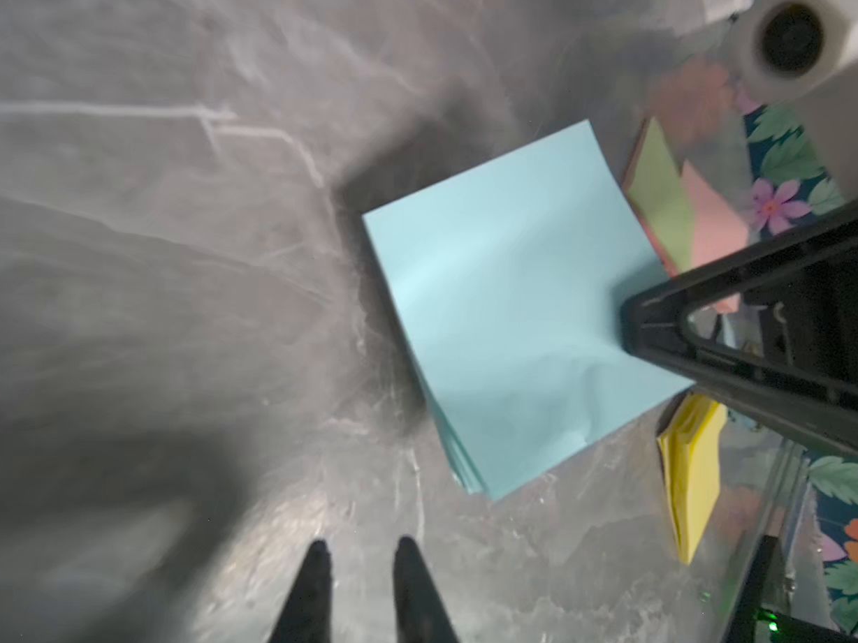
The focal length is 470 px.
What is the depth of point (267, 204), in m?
0.117
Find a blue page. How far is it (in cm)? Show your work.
Location: (515, 251)
Opposite edges: (473, 169), (590, 443)
Apparent span = √((590 − 473)² + (443 − 169)²) = 298 px
True span ≈ 8.4 cm
Distance from the camera = focal length × true span ÷ apparent span = 470 × 8.4 ÷ 298 = 13.2 cm
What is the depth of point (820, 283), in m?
0.137
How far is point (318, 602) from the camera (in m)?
0.077
